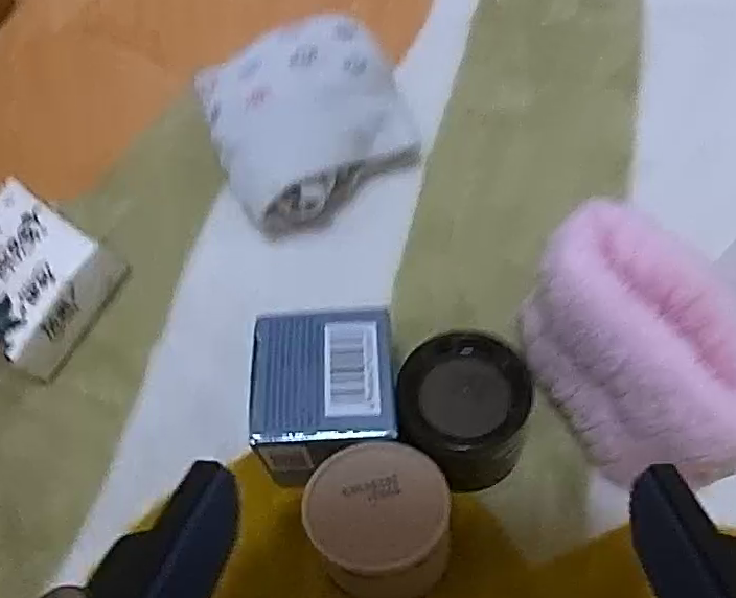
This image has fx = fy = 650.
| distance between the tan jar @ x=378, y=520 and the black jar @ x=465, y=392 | 4.1 centimetres |
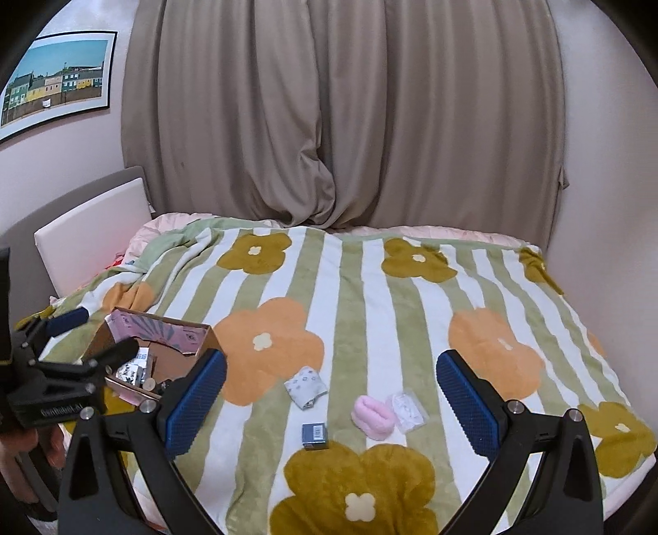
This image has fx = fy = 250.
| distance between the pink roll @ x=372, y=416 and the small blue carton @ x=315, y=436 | 9.7 centimetres |
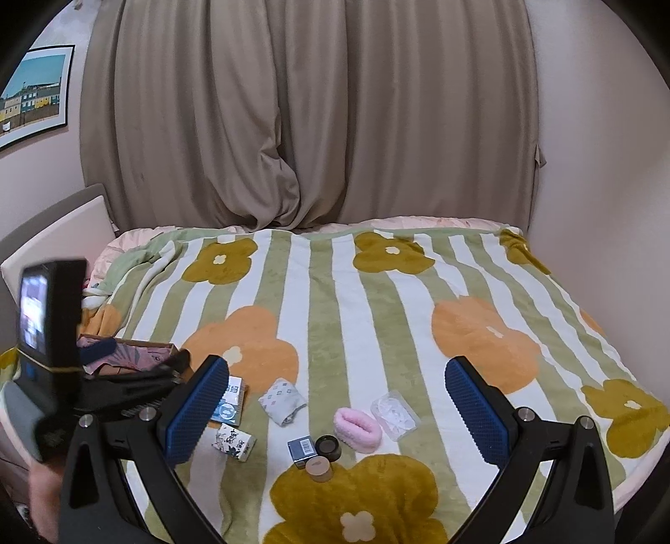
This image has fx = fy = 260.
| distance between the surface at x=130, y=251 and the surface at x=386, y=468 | 105.4 centimetres |
